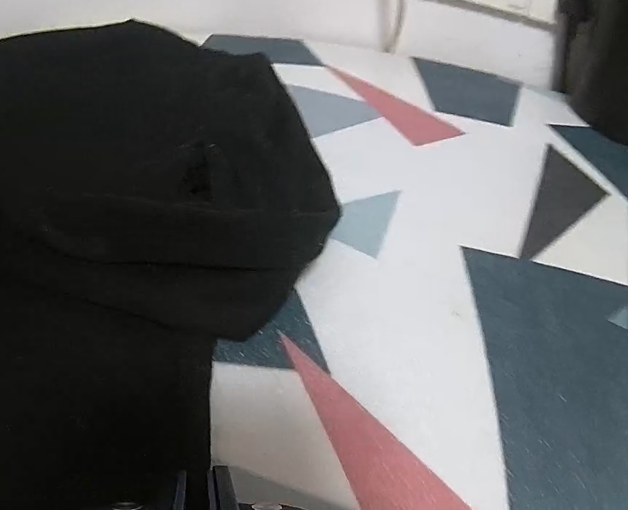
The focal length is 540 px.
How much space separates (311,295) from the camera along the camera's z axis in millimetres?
236

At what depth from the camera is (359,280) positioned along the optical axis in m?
0.248

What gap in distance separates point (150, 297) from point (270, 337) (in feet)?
0.165

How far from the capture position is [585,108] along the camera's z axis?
0.442 metres

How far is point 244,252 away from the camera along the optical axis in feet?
0.673

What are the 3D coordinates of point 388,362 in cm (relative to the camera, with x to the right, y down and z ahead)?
(3.0, 4.1, 21.5)

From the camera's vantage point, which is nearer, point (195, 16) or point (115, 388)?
point (115, 388)

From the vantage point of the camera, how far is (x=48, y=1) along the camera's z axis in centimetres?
44.9

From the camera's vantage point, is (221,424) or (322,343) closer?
(221,424)

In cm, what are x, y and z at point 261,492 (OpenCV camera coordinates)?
(-1.5, 7.6, 16.5)

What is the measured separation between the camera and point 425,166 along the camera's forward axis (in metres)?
0.333

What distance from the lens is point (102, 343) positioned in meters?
0.177

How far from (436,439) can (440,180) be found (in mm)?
176

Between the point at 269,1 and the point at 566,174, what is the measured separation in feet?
0.967

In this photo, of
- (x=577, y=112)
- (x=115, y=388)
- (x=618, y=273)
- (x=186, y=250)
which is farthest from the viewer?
(x=577, y=112)

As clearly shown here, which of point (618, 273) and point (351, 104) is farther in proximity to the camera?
point (351, 104)

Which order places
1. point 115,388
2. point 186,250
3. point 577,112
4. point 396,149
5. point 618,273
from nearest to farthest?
point 115,388 → point 186,250 → point 618,273 → point 396,149 → point 577,112

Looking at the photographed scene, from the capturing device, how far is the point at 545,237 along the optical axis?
0.297 metres

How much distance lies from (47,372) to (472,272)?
0.195 m

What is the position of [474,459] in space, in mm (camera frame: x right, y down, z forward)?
(61, 71, 186)

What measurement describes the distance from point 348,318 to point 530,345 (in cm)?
8.5

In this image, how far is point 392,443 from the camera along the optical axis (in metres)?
0.187

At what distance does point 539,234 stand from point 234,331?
0.633ft
